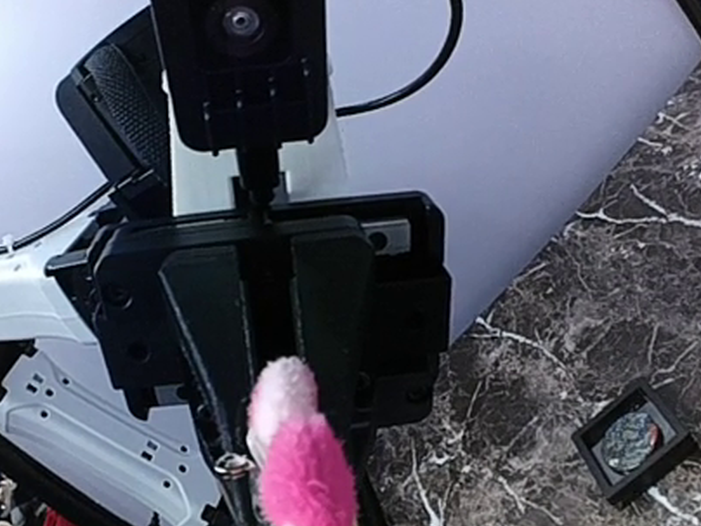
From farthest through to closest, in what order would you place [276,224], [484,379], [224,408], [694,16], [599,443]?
[694,16] → [484,379] → [599,443] → [276,224] → [224,408]

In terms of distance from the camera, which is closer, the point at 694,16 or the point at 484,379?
the point at 484,379

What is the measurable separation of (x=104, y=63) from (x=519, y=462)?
40.9cm

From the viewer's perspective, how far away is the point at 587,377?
0.455 metres

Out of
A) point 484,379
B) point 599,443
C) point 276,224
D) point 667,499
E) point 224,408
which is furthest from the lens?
point 484,379

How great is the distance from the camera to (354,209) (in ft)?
0.546

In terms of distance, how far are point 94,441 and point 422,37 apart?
50.4 cm

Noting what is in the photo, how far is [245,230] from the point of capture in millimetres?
148

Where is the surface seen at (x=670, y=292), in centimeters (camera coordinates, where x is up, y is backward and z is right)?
(-2.3, -44.2, 26.4)

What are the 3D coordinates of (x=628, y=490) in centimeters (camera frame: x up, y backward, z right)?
(-14.5, -33.8, 18.2)

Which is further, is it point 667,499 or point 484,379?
point 484,379

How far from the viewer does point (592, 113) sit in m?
0.654

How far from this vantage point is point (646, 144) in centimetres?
60.3

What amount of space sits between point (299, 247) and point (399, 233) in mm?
39

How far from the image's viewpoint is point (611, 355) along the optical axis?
44.9 centimetres

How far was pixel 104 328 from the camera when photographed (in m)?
0.154

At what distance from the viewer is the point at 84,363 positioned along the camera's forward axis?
423 millimetres

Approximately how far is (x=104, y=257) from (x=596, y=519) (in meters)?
0.358

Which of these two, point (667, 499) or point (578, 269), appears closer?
point (667, 499)

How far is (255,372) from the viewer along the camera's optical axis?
0.119 m

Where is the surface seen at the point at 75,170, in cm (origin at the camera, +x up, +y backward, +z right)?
(9.6, -56.2, -28.2)

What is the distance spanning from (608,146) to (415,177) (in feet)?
0.814

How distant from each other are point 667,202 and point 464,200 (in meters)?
0.223
